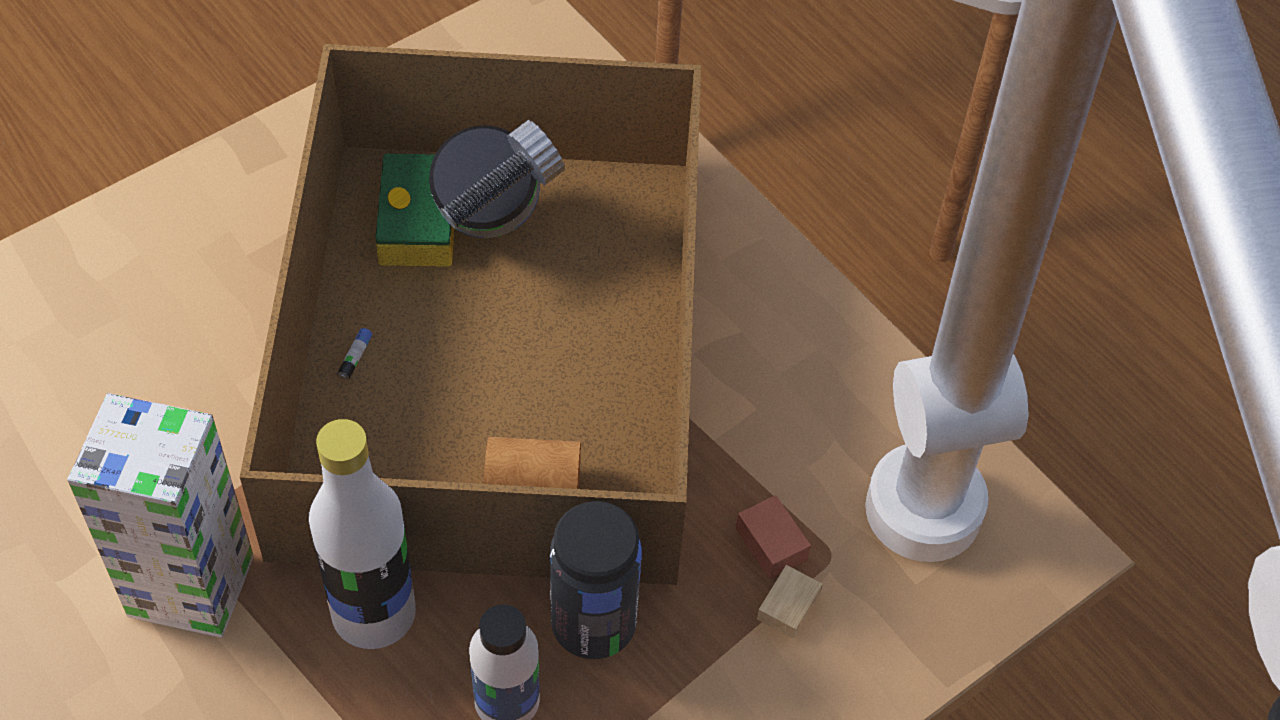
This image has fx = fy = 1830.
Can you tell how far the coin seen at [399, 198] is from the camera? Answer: Approximately 4.8 feet.
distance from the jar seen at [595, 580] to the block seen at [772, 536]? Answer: The distance is about 0.6 feet.
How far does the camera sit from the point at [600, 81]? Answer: It's 4.8 feet away.
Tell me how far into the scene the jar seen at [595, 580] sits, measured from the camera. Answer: 3.9 feet from the camera.
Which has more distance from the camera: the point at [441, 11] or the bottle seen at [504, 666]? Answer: The point at [441, 11] is the farther one.
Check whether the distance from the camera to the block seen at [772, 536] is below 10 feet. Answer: Yes
